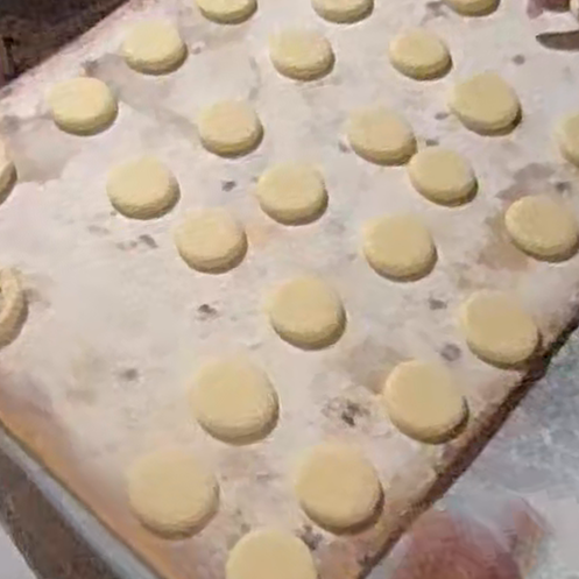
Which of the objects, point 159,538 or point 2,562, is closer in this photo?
point 159,538

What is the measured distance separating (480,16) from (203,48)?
0.749 feet

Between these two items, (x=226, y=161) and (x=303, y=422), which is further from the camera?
(x=226, y=161)

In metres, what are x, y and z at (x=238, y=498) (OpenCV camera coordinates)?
(-0.029, 0.119, 0.504)

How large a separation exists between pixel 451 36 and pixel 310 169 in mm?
186

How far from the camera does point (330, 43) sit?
2.302ft

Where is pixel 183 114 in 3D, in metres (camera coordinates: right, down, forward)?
(-0.080, -0.131, 0.659)

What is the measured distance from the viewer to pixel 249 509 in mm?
500

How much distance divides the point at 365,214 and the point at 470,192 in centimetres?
7.8

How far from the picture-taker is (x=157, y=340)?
1.833 ft

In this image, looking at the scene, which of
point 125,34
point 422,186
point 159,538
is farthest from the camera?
point 125,34

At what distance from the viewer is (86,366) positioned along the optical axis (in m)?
0.548

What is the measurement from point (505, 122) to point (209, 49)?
0.234 metres

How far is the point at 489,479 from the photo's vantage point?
527 mm

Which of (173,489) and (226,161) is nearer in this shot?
(173,489)

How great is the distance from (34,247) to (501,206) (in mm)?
322

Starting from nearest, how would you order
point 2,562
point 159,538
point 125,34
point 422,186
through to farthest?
point 159,538 < point 422,186 < point 125,34 < point 2,562

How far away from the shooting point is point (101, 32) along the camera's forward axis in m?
0.708

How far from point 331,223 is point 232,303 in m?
0.093

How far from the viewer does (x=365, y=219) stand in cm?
61.2

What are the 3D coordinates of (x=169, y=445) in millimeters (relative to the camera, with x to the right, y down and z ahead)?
(-71, 92, 520)

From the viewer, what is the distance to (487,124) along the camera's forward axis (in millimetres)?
671

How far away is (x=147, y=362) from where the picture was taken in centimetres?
55.0
